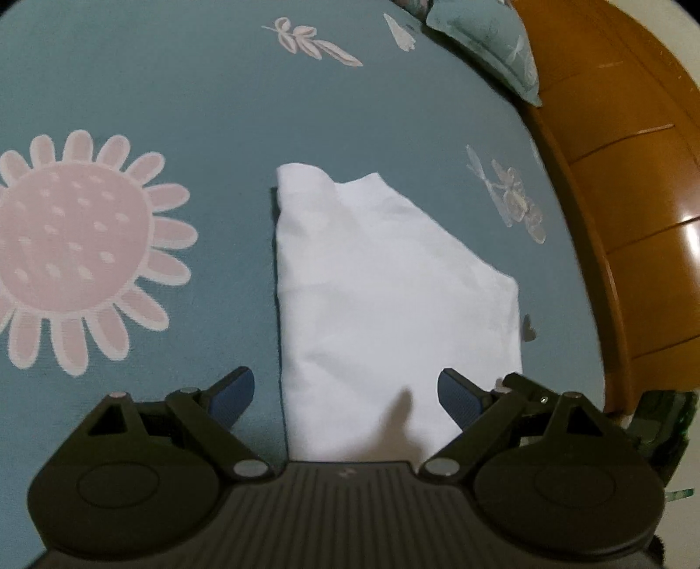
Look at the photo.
Prompt: depth from camera for the teal pillow at (494,48)
Round it.
Response: About 57 centimeters.

Prompt: Which has the larger distance to the camera, the point at (441,113) or the teal bed sheet at (218,110)?
Response: The point at (441,113).

Prompt: For this image, is the point at (315,476) less than 4 centimeters away from the camera? Reply YES or NO.
Response: NO.

Prompt: How far would I have to move to get from the teal pillow at (494,48) to the folded white garment at (384,298) in a straight line? Round it.
Response: About 79 centimeters.

Prompt: Does the point at (399,133) lie farther from the camera than the folded white garment at (384,298)? Reply YES or NO.
Response: YES.

Prompt: For this photo, is the point at (415,240) or the point at (178,348) closer to the camera?
Response: The point at (178,348).

